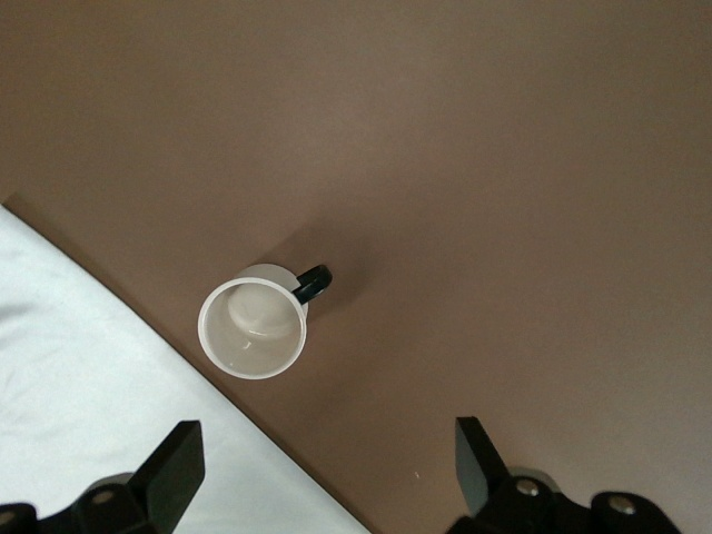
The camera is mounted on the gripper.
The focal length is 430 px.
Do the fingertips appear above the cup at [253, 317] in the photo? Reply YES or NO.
NO

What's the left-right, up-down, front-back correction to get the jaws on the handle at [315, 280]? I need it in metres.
0.028 meters to the left, 0.020 meters up, 0.248 meters forward

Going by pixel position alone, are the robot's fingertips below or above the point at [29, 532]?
above

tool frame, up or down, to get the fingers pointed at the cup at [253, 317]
down

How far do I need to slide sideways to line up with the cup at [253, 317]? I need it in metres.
0.101 meters to the left

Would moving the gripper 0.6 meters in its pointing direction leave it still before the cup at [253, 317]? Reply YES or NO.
NO

